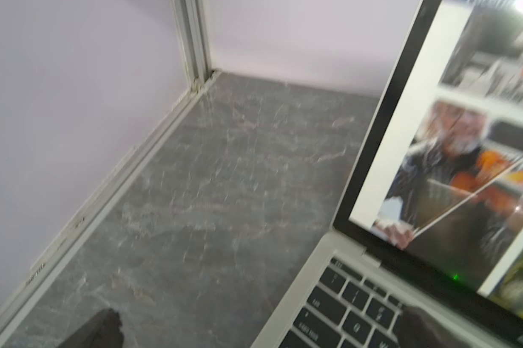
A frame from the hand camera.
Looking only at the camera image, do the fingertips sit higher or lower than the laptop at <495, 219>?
lower
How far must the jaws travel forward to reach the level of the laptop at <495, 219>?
9.5 centimetres
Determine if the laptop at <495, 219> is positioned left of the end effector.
no
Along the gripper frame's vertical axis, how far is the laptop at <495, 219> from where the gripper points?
3.1 centimetres down
